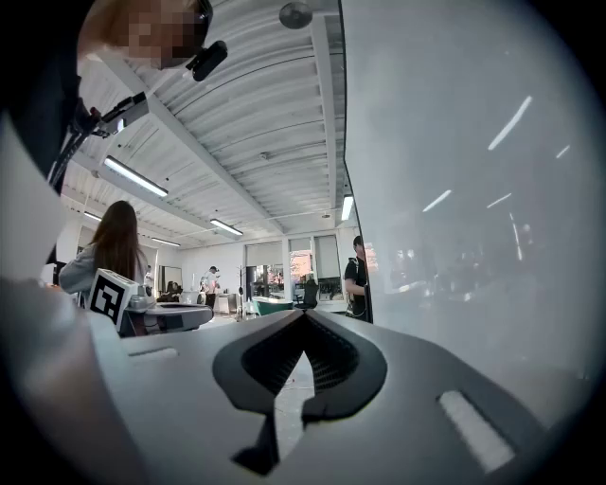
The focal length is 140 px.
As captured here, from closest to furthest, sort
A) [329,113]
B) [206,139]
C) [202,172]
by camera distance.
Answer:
[329,113] → [206,139] → [202,172]

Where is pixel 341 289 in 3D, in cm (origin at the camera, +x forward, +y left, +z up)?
(387.0, -103.6, -141.1)

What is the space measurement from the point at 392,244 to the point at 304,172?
2.227m

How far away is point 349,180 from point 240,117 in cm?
154.3

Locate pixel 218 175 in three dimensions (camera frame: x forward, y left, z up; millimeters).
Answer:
(1856, 1294, 957)

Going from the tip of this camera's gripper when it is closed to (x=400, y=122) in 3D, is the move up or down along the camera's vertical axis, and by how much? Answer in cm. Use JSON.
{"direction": "up", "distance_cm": 23.0}

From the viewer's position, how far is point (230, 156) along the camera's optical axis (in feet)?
5.684

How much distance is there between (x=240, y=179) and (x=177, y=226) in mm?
2982

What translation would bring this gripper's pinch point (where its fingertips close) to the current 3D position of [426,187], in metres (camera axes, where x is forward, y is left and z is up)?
(0.042, -0.167, 0.122)

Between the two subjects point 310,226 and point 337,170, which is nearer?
point 337,170

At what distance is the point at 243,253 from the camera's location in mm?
4190

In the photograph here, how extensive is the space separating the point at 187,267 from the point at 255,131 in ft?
16.320

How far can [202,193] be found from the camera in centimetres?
237.4

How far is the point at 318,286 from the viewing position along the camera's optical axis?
3907 millimetres

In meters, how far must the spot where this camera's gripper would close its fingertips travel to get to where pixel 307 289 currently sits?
3.988

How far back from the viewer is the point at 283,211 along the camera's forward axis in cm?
345.4

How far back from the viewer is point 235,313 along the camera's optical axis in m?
3.696

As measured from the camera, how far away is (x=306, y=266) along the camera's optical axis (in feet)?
13.231

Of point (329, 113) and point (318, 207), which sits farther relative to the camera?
point (318, 207)

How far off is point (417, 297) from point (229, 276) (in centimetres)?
472.7

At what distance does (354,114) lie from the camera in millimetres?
320

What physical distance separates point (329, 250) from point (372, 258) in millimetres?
3704

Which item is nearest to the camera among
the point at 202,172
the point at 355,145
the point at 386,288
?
the point at 386,288

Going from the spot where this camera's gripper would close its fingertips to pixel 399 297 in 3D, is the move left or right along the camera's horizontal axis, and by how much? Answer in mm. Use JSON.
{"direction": "right", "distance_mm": 217}

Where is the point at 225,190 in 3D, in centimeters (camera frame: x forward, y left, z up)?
(242.0, 147.9, 91.4)

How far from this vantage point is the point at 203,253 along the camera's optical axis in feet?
13.969

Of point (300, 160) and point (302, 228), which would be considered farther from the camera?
point (302, 228)
